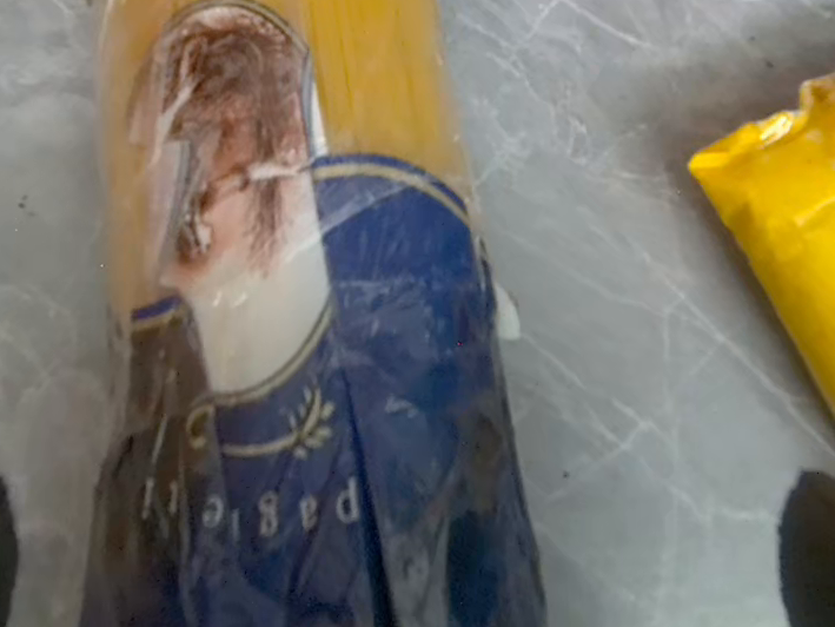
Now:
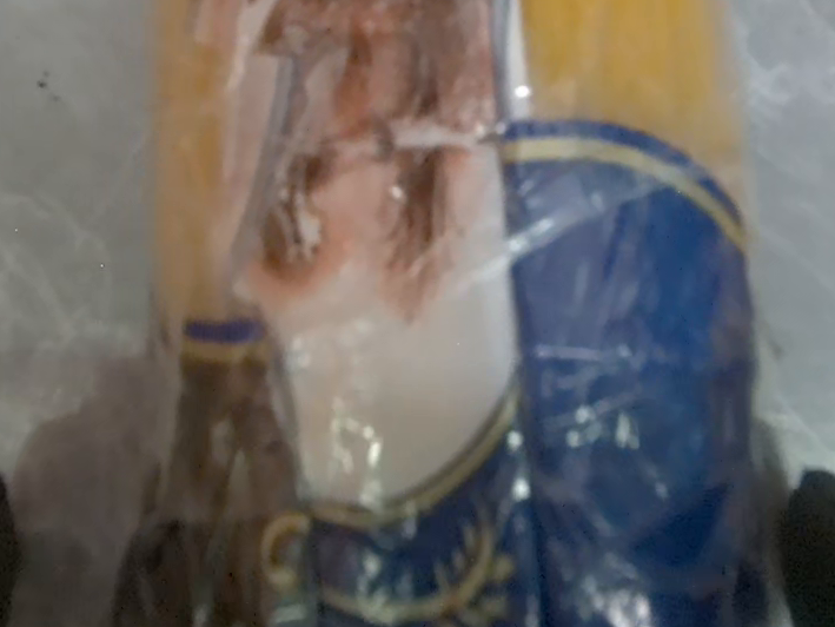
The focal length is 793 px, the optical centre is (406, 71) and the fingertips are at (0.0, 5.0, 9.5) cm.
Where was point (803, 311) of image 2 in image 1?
[554, 291]
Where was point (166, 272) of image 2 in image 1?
[117, 288]
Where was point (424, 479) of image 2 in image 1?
[279, 368]
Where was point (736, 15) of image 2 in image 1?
[485, 101]
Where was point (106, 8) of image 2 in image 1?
[66, 147]
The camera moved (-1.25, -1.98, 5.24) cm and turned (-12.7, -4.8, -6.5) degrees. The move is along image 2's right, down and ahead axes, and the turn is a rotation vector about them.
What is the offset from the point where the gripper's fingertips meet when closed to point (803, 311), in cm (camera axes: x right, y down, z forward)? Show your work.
Same point in image 1: (554, 291)
Lens distortion: small
With the camera's turn undone = (554, 291) rotated by (12.7, 4.8, 6.5) degrees = (601, 131)
Shift in x = 601 − 803 = -202 px
Pixels from centre = 601 − 406 = 195 px
Depth = (focal length × move right − pixels from centre × move ahead) / shift = (793 × (-1.25) − 195 × 5.24) / (-202) = (-991.25 − 1021.8) / (-202) = -2013.05 / (-202) = 10.0 cm
Right of the camera ≈ 5.0 cm
Down from the camera ≈ 2.8 cm
Offset = (right, down, depth) − fingertips = (5.0, 2.8, 10.0) − (0.0, 5.0, 9.5) = (5.0, -2.2, 0.5) cm
Would closing now pinch that exact spot? maybe
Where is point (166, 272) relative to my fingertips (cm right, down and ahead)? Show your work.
Same point in image 1: (117, 288)
Lens distortion: small
With the camera's turn undone = (117, 288) rotated by (12.7, 4.8, 6.5) degrees = (186, 76)
Shift in y = 76 − 272 = -196 px
Pixels from centre = 76 − 71 = 5 px
Depth = (focal length × move down − pixels from centre × move ahead) / shift = (793 × (-1.98) − 5 × 5.24) / (-196) = (-1570.14 − 26.2) / (-196) = -1596.34 / (-196) = 8.1 cm
Right of the camera ≈ -2.5 cm
Down from the camera ≈ 1.9 cm
Offset = (right, down, depth) − fingertips = (-2.5, 1.9, 8.1) − (0.0, 5.0, 9.5) = (-2.5, -3.1, -1.4) cm
Would closing now pinch that exact spot? no
